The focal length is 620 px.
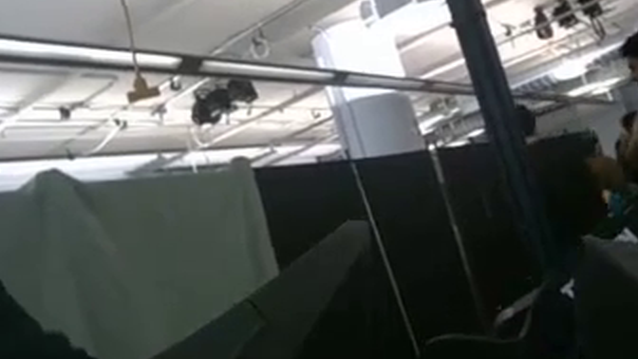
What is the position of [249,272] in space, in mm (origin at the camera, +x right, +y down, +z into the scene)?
(-267, 370, 2571)

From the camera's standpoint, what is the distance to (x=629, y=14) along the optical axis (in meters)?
4.53

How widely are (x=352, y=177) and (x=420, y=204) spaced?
463mm

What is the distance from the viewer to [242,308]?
7.6 cm

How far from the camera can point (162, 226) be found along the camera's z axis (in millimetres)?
2374

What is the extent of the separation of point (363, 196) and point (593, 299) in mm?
3246

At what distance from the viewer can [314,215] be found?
3.01m

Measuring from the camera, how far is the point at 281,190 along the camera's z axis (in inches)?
114.98

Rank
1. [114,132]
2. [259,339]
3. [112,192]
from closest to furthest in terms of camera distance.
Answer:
[259,339] < [112,192] < [114,132]

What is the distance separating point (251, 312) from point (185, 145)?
16.671 feet

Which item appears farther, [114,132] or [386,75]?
[114,132]

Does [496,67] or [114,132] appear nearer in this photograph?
[496,67]

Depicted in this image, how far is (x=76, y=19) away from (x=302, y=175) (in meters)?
1.74

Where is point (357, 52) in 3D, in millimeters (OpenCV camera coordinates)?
(272, -875, 4199)

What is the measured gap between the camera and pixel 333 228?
120.31 inches

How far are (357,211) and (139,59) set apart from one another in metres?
1.28

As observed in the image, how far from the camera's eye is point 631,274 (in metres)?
0.08

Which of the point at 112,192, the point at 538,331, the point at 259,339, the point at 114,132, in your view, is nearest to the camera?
the point at 259,339

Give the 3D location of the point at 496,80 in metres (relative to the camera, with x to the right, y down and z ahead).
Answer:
(0.220, -0.122, 0.737)

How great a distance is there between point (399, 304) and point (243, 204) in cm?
106.8

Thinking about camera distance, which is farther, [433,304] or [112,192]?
[433,304]

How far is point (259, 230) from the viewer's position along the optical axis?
2.68 metres

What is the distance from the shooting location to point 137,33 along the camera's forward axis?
408.1cm
